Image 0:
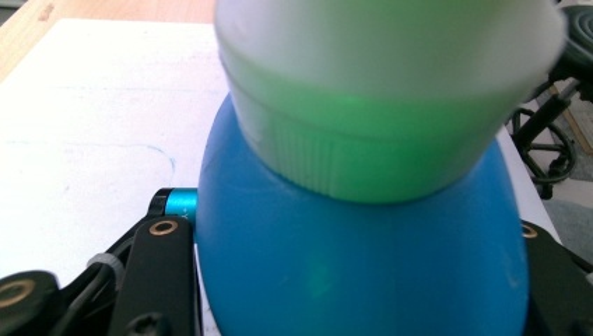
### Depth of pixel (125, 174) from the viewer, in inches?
10

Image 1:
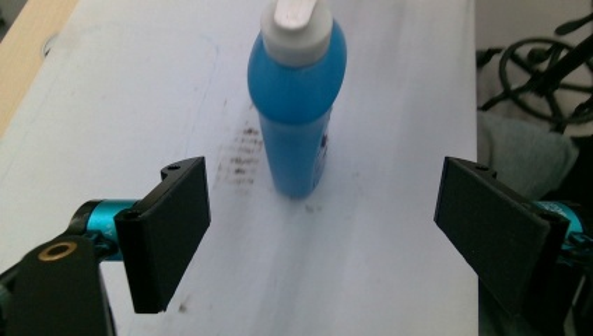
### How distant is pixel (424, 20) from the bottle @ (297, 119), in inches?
12

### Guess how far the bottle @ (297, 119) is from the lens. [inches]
6

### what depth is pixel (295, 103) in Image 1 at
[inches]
6

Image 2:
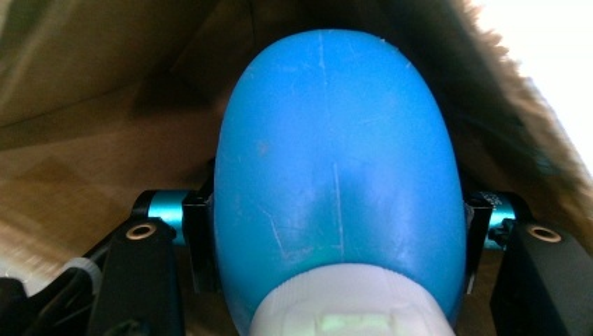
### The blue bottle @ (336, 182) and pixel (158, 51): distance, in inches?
5

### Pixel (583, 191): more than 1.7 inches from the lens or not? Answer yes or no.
Yes

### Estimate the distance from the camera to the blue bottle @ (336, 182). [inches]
3

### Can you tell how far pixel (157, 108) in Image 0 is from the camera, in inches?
12

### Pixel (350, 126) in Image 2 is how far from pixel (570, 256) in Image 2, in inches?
2

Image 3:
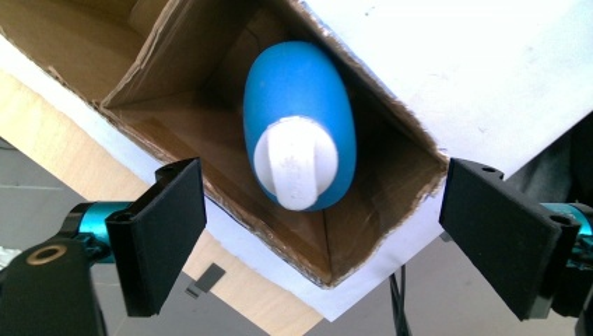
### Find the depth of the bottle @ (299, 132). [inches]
4

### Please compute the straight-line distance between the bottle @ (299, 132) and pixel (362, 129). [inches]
8

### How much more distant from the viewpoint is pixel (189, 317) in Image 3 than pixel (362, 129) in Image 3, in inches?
35

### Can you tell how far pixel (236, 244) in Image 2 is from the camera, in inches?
3

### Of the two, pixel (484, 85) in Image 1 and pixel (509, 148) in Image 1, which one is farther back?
pixel (484, 85) in Image 1

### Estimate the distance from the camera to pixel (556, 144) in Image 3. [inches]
16

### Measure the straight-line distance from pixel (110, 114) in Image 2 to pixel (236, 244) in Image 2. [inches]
3

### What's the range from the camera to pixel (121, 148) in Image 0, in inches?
10

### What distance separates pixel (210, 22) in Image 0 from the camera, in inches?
15

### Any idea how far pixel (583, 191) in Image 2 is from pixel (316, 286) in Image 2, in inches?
2

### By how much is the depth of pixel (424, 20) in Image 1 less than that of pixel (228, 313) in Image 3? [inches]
32

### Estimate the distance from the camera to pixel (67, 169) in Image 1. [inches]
12

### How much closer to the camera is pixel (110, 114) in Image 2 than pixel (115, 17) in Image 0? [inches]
10

